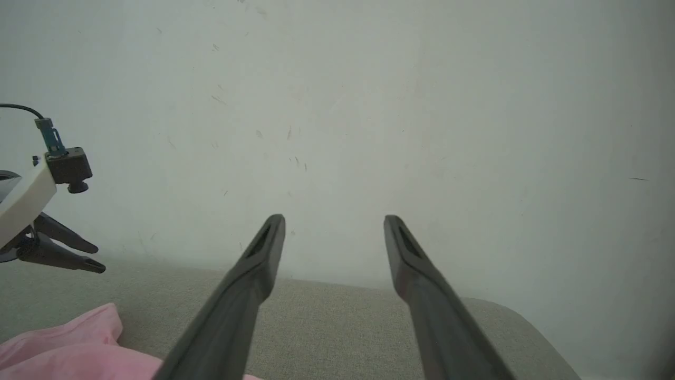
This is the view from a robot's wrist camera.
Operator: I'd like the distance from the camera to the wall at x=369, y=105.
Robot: 19.2 inches
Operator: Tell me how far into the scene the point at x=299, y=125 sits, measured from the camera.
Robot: 20.3 inches
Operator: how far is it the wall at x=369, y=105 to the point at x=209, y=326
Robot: 18.8 inches
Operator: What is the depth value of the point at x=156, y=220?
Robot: 24.6 inches
